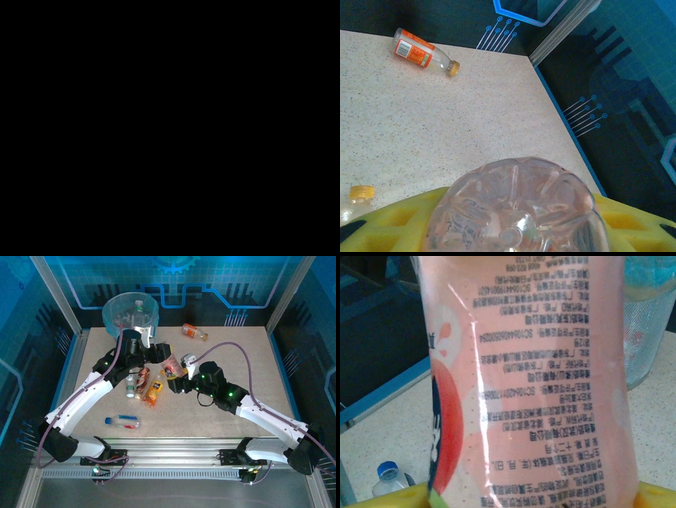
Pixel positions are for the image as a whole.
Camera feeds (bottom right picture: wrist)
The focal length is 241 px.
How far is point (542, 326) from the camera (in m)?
0.062
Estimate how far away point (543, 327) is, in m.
0.062
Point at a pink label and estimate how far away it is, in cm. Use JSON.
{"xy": [532, 408], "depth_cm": 6.0}
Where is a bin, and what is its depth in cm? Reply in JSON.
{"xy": [648, 328], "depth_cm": 36.0}
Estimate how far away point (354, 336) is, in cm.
55.5
